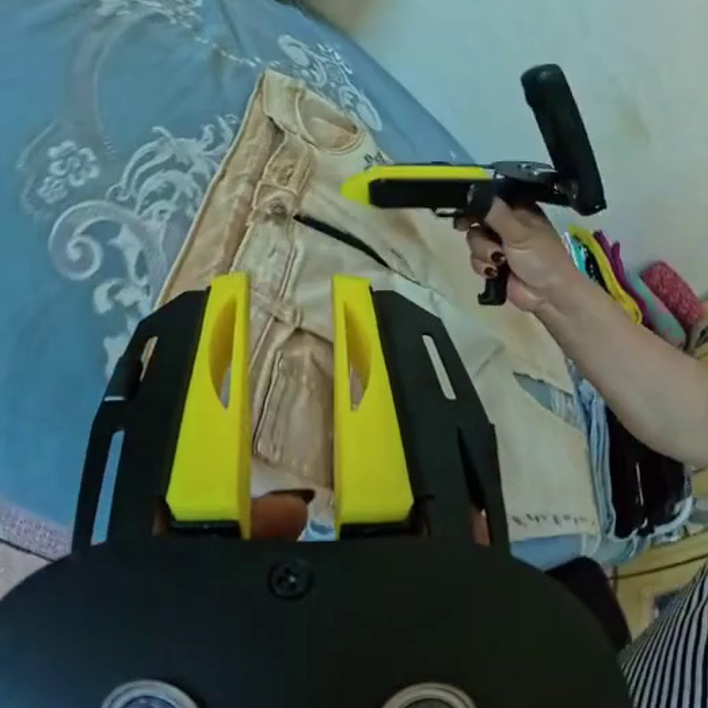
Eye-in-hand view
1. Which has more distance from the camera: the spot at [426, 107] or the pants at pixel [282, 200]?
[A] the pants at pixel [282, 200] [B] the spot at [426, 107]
[B] the spot at [426, 107]
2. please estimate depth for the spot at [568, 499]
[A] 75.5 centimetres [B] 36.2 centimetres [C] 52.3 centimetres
[A] 75.5 centimetres
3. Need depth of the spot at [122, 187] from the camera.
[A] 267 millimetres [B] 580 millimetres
[A] 267 millimetres
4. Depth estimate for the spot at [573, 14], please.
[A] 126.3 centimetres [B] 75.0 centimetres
[B] 75.0 centimetres
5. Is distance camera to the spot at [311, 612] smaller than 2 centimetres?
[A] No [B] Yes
[A] No
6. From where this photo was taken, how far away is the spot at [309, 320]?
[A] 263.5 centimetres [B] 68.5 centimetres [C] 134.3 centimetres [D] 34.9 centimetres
[D] 34.9 centimetres
